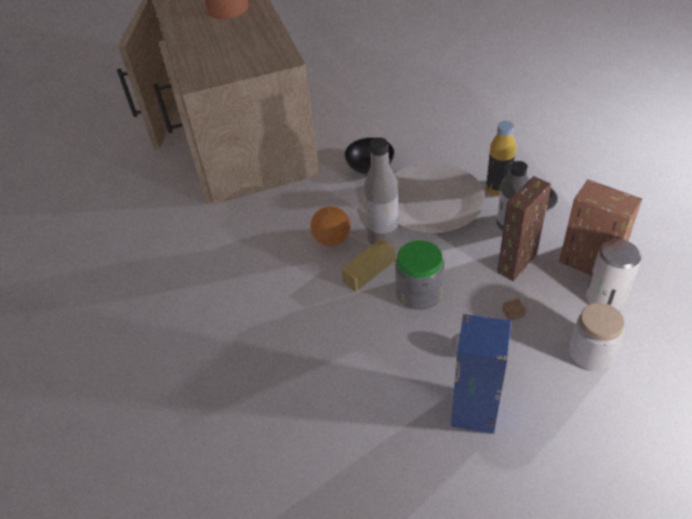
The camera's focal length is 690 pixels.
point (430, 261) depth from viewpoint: 3.8 ft
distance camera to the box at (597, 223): 3.8 ft
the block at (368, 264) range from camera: 4.1 ft
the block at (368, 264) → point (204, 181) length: 1.3 ft
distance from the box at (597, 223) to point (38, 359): 3.2 ft
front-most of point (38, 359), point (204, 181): Point (38, 359)
